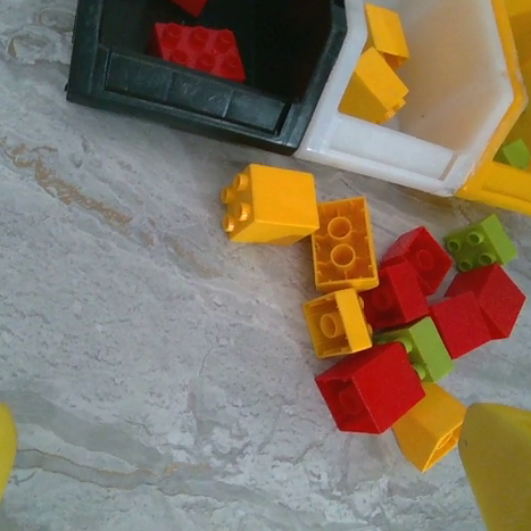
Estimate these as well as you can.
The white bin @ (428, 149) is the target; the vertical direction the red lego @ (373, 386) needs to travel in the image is up.
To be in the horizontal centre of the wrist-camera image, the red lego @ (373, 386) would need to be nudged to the left.
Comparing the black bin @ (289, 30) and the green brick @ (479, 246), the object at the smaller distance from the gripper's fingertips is the black bin.
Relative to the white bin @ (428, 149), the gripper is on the left.
